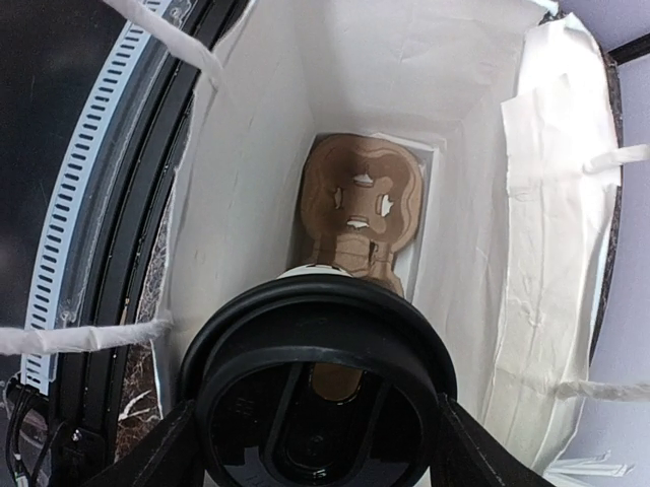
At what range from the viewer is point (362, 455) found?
0.084 m

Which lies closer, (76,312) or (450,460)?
(450,460)

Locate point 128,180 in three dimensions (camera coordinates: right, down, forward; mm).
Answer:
(-186, -64, 308)

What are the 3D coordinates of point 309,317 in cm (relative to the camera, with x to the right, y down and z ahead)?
(-0.2, 1.9, 8.9)

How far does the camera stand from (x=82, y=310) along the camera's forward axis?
294 mm

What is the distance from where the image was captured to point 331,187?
318 mm

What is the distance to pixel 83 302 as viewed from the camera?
29.5 cm

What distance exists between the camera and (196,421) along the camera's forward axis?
8.1 cm

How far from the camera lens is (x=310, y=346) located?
0.077 meters

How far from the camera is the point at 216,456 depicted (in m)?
0.082

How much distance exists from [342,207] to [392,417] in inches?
9.83

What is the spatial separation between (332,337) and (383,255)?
0.240 m

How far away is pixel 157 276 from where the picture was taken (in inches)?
12.45

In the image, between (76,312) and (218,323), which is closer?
(218,323)

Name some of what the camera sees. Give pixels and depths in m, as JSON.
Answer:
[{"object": "black lid", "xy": [315, 344], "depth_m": 0.078}, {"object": "brown pulp carrier", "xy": [361, 203], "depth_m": 0.320}]

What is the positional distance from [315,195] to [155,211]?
15.6 centimetres

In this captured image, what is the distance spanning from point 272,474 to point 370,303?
57 millimetres
